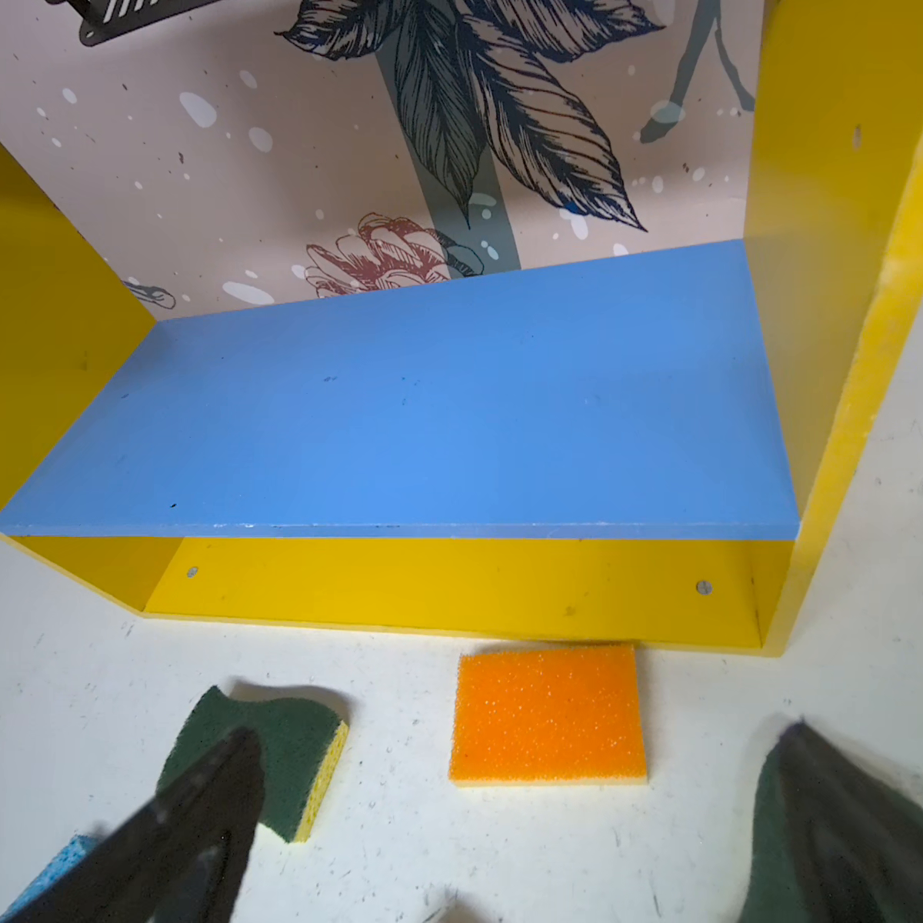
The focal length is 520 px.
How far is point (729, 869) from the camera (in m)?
0.27
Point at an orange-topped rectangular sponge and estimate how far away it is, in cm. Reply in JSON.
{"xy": [546, 706], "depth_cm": 31.4}
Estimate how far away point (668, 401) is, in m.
0.27
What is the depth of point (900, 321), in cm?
13.8
